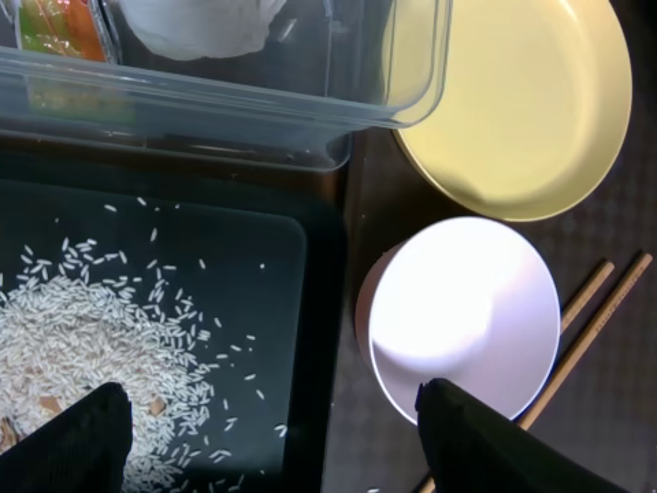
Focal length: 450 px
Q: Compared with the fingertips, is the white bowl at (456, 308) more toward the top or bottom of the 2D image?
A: top
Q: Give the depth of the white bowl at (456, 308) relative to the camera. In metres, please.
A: 0.286 m
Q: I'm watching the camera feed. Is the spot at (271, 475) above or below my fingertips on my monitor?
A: below
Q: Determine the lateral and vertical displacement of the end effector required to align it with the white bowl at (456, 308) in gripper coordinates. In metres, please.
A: right by 0.120 m, then down by 0.089 m
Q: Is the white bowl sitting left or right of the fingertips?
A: right
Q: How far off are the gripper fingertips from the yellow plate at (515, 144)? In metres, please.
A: 0.285 m
